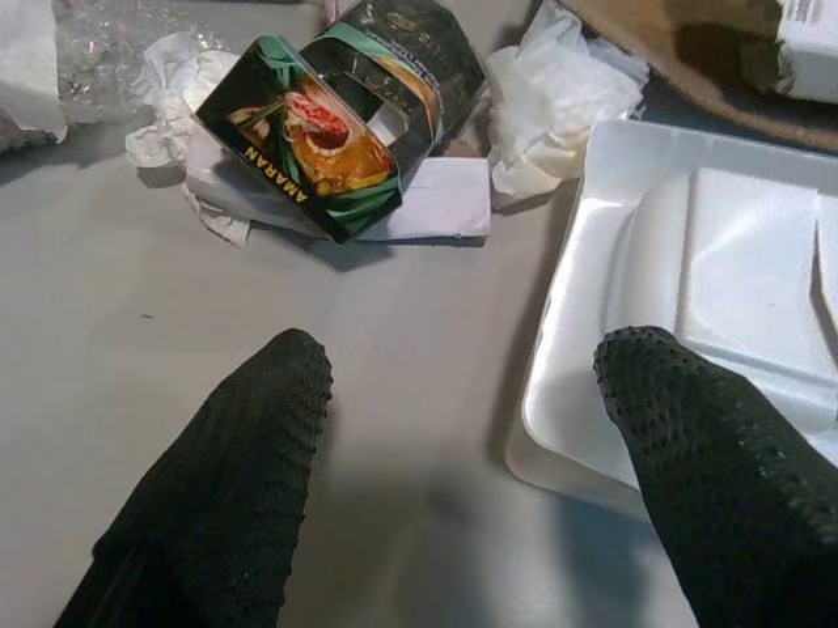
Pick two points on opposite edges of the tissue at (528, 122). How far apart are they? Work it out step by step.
Physical span ≈ 5.9 cm
Opposite edges: (491, 167), (596, 41)
Apparent span = √((596 - 491)² + (167 - 41)²) = 164 px
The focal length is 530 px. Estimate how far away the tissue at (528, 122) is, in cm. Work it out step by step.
Distance = focal length × physical span / apparent span = 530 × 5.9 / 164 = 19.1 cm
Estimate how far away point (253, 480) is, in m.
0.067
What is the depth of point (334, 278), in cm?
17.7
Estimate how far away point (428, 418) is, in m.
0.150
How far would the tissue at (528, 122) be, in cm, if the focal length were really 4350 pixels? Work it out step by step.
Distance = focal length × physical span / apparent span = 4350 × 5.9 / 164 = 156.5 cm
